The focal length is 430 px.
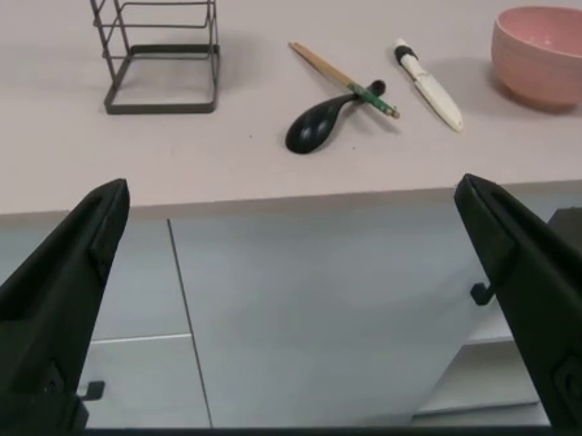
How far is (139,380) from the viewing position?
580 mm

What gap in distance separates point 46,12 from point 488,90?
2.159ft

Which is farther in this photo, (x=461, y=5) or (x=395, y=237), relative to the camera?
(x=461, y=5)

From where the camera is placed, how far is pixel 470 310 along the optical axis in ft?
1.826

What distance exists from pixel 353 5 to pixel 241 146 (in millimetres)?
452

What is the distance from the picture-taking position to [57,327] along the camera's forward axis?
0.263ft

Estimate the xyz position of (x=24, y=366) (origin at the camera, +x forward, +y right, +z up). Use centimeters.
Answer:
(6.9, -4.5, -2.5)

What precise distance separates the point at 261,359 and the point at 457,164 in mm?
359

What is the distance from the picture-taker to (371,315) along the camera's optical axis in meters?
0.530

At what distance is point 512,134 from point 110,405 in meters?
0.648

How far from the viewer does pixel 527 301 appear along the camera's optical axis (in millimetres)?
99

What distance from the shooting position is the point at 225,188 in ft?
1.164

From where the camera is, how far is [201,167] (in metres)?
0.372

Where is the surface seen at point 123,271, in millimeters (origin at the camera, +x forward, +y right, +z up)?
(406, -165, -53)

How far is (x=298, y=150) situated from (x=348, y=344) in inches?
12.01

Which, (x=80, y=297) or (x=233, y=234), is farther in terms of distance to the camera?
(x=233, y=234)

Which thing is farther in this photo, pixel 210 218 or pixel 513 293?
pixel 210 218

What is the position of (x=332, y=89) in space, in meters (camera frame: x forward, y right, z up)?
(0.490, 0.047, 0.148)

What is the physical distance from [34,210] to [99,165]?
0.225 feet

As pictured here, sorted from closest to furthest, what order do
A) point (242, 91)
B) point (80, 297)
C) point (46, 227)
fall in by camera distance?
point (80, 297)
point (46, 227)
point (242, 91)

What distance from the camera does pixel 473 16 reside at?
69.6 centimetres

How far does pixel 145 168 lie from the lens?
36.9 centimetres

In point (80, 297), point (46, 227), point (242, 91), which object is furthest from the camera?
point (242, 91)
